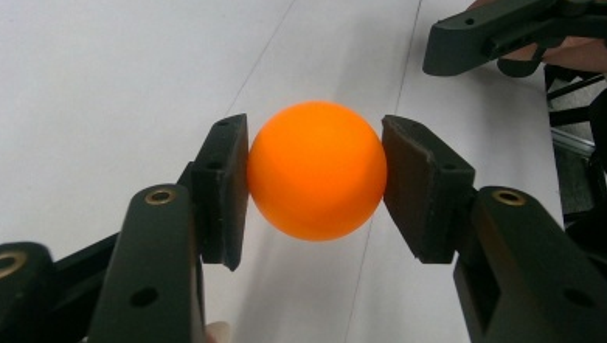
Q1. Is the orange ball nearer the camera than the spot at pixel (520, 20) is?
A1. yes

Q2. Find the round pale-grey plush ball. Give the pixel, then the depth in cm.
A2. I can't tell, because I don't see any round pale-grey plush ball.

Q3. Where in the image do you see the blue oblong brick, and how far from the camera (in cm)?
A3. This photo doesn't show any blue oblong brick.

